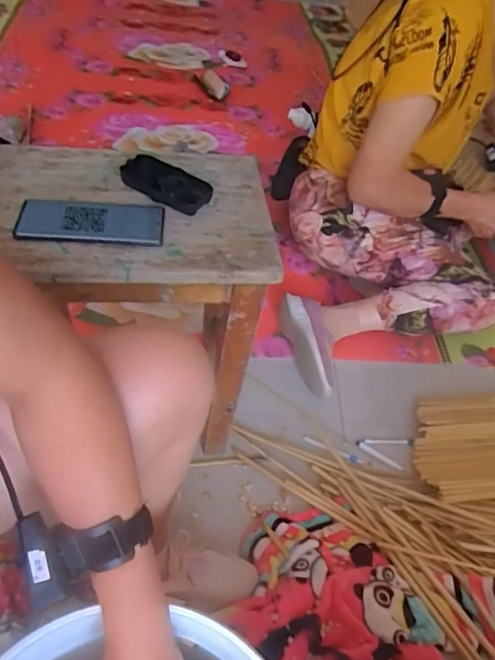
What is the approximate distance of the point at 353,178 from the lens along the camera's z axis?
1.066 m

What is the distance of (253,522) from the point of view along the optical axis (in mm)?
808

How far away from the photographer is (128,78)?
6.318 feet

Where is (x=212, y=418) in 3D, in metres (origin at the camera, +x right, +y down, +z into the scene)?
(-0.058, 0.149, 0.794)

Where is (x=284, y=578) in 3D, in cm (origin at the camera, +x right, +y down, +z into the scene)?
(5.7, 38.4, 71.2)

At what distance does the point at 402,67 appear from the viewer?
37.32 inches

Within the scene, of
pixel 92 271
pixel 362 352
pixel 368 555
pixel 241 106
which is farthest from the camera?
pixel 241 106

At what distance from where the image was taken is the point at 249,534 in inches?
30.80

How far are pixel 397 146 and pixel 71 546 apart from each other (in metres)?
0.933

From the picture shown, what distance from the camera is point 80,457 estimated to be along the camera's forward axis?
1.126 ft

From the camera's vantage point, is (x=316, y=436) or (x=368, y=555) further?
(x=316, y=436)

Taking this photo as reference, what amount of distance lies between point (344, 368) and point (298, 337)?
14.0 centimetres

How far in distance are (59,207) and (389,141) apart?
0.679 meters

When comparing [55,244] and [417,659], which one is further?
[417,659]

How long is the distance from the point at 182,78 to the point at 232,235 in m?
1.525

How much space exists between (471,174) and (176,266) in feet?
3.180

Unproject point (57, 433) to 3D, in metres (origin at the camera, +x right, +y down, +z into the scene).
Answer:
(-0.134, 0.074, 0.335)

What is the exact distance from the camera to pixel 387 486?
86.8 cm

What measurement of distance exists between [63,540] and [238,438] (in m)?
0.576

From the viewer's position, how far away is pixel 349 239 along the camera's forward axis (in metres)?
1.130

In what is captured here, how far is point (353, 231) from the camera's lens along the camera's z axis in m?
1.121

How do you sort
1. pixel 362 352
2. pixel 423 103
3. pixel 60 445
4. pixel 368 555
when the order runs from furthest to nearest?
pixel 362 352 > pixel 423 103 > pixel 368 555 > pixel 60 445

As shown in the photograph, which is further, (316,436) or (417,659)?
(316,436)
